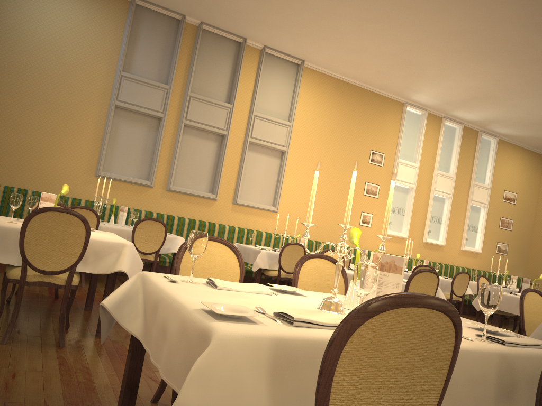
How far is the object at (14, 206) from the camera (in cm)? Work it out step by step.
Endpoints: (16, 193), (12, 222)
True size ~ 23.2 cm
Apparent size = sqrt((16 - 12)**2 + (222 - 193)**2) = 29 px
Focal length ~ 470 px
Depth = focal length * true size / apparent size = 470 * 23.2 / 29 = 376.0 cm
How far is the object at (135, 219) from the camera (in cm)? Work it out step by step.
Endpoints: (138, 212), (134, 226)
True size ~ 19.5 cm
Apparent size = sqrt((138 - 134)**2 + (226 - 212)**2) = 15 px
Depth = focal length * true size / apparent size = 470 * 19.5 / 15 = 611.0 cm
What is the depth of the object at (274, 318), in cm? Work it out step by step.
Endpoints: (255, 307), (282, 322)
True size ~ 10.3 cm
Apparent size = sqrt((282 - 255)**2 + (322 - 307)**2) = 31 px
Depth = focal length * true size / apparent size = 470 * 10.3 / 31 = 156.2 cm
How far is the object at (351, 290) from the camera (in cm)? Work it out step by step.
Endpoints: (354, 226), (349, 311)
True size ~ 39.5 cm
Apparent size = sqrt((354 - 349)**2 + (311 - 226)**2) = 85 px
Depth = focal length * true size / apparent size = 470 * 39.5 / 85 = 218.4 cm
